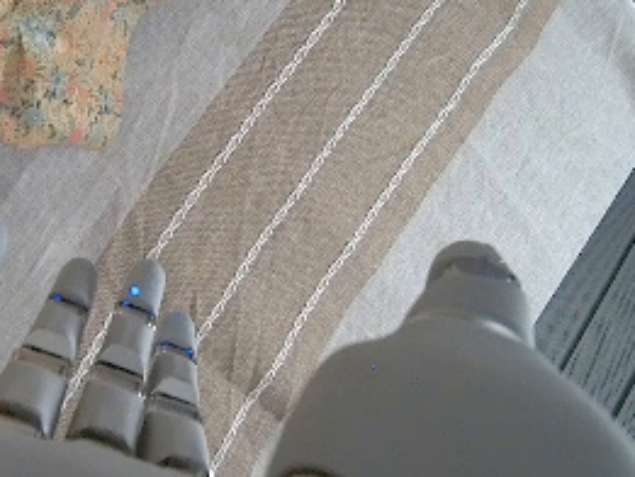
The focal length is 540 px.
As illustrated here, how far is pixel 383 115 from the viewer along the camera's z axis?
0.852 m

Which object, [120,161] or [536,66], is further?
[536,66]

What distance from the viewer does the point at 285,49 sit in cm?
78.1

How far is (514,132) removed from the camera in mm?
974

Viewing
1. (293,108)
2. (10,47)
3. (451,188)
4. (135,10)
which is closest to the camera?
(10,47)

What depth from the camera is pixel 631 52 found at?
1.103m

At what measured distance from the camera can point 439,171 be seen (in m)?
0.897

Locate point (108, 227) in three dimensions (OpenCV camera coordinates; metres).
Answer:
(-0.258, -0.015, 0.637)

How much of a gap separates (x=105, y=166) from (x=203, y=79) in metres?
0.169

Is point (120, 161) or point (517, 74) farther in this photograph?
point (517, 74)

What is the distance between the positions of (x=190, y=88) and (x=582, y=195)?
68.0 cm

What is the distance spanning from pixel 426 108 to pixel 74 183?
0.528 meters

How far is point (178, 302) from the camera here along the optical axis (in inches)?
26.57

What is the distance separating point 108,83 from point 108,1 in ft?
0.320

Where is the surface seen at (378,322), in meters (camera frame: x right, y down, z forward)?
(0.080, 0.116, 0.827)

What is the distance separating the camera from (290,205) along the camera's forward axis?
768mm

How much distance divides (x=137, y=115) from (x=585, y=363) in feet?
5.124

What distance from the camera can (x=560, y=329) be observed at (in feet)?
6.340

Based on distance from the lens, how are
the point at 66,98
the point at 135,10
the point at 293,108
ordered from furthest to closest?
the point at 293,108 > the point at 135,10 > the point at 66,98

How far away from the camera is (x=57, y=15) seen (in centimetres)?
43.5

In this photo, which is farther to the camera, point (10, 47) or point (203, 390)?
point (203, 390)

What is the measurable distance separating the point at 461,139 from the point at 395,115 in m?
0.119

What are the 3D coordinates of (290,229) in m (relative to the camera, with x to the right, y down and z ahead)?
(-0.042, -0.009, 0.765)
